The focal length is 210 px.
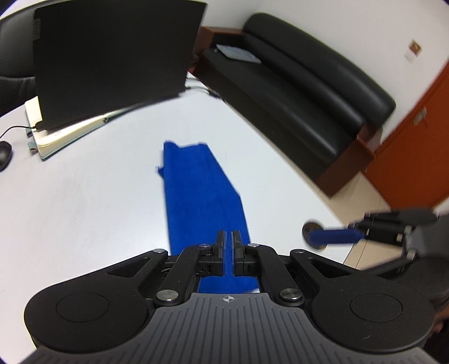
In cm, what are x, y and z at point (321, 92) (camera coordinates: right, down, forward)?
(77.2, -77.8, 152.9)

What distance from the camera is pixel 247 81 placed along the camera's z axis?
1510mm

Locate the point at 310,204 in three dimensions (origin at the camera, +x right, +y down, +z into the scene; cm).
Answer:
(15.2, 3.7, 37.6)

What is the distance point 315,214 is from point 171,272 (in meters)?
0.342

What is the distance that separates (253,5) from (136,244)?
2.478m

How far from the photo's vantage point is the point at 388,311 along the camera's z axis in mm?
42

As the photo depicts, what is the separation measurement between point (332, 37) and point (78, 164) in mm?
2156

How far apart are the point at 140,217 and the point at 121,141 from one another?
14.9 cm

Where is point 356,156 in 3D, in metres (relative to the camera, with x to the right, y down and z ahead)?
(0.834, -0.186, 1.204)

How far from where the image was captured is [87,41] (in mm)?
199

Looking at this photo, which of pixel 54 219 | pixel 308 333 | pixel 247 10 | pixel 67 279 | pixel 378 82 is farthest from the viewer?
pixel 247 10

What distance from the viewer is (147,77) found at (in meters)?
0.334

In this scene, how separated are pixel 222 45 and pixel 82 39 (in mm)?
1834

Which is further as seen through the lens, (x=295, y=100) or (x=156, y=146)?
(x=295, y=100)

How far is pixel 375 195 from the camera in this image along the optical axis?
1.815 metres

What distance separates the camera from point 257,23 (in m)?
1.687

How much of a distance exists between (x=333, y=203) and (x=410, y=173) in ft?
3.271

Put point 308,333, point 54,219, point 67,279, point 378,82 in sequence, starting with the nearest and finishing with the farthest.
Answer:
point 308,333 < point 67,279 < point 54,219 < point 378,82

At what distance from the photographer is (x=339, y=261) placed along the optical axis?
1.054 feet

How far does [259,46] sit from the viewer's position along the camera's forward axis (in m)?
1.718

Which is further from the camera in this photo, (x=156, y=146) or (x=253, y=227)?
(x=156, y=146)

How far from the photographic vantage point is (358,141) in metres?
1.144
